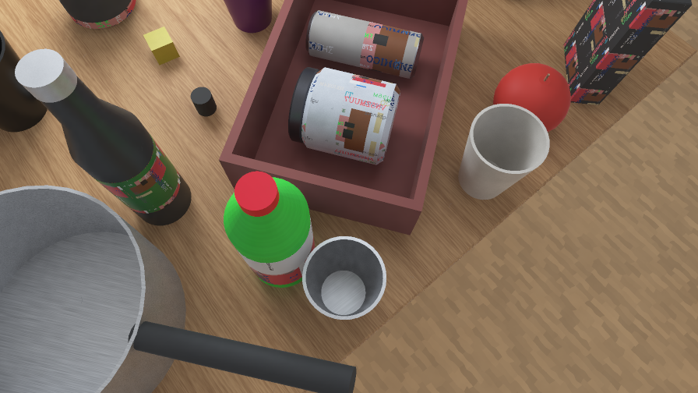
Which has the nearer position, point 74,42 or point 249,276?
point 249,276

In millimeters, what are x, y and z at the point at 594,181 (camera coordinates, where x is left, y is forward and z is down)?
(-824, 1573, -51)

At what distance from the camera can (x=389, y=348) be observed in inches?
53.49

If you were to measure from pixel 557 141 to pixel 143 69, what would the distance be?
1.667 feet

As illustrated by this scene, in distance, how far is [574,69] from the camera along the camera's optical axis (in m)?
0.566

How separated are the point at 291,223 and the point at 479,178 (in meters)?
0.211

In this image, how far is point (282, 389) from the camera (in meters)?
0.445

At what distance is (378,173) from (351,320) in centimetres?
16.5

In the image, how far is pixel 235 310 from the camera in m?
0.471

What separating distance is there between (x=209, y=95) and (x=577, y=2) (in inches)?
19.74

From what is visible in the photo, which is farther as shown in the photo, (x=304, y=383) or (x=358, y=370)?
(x=358, y=370)

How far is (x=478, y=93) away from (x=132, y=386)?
0.480 metres

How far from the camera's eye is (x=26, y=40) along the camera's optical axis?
23.19 inches

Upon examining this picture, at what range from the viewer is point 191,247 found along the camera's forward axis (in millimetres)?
495

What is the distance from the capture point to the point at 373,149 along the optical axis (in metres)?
0.472

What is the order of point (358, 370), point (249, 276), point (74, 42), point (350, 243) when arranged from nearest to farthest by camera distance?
point (350, 243), point (249, 276), point (74, 42), point (358, 370)

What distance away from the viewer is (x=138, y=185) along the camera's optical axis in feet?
1.350

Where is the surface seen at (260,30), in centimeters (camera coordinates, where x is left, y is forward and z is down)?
(11.4, 60.2, -21.3)

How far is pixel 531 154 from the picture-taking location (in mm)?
470

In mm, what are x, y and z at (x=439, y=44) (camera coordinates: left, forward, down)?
(-116, 598, -194)

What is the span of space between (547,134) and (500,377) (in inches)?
42.78

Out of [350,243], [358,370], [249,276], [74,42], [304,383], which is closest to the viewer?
[304,383]

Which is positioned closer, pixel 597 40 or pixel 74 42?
pixel 597 40
